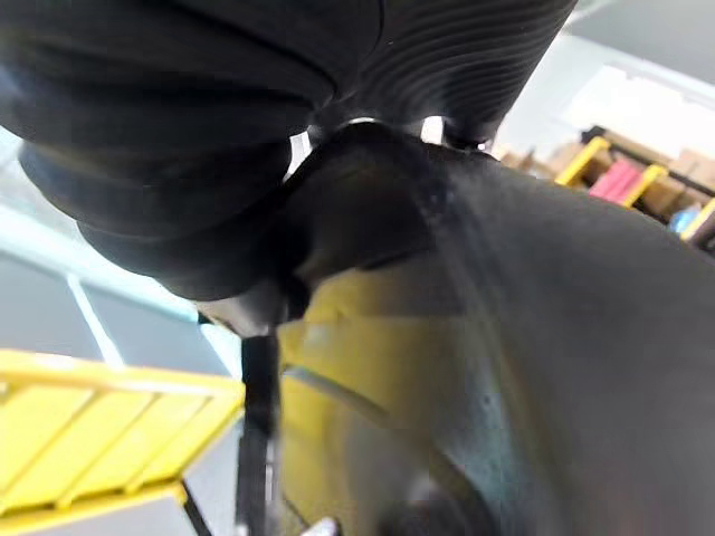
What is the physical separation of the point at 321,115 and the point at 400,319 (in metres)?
0.06

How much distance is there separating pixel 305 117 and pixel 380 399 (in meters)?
0.06

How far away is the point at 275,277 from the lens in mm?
97

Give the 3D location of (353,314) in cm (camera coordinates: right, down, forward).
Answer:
(0.1, 0.8, 7.9)

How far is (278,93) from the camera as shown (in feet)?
0.19

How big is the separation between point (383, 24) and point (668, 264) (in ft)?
0.22

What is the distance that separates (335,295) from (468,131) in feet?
0.24

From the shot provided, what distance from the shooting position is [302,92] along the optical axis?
0.06 m

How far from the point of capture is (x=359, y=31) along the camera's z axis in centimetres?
6.1

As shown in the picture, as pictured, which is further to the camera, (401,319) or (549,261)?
(401,319)

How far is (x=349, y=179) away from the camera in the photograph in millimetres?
73

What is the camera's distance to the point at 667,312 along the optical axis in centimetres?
4.4

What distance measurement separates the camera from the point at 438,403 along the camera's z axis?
0.197 ft

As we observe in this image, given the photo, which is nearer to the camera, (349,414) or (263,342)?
(349,414)

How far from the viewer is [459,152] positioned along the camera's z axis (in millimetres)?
67

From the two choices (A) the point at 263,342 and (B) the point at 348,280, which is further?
(A) the point at 263,342

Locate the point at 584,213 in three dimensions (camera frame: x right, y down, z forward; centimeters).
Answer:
(3.7, -1.1, 5.3)

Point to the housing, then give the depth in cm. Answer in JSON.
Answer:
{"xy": [526, 334], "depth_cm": 4.2}
